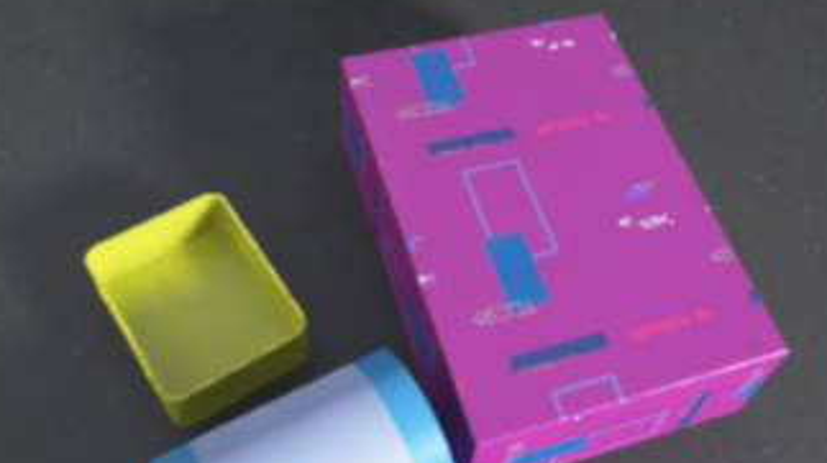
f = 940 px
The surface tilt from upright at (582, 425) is 1°.
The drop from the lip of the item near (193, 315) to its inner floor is 2.9 cm.
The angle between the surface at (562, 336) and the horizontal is 0°.
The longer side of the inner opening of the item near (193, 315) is 8.6 cm.
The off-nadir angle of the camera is 32°.
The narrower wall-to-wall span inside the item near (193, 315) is 6.5 cm.
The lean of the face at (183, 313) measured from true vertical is 90°.
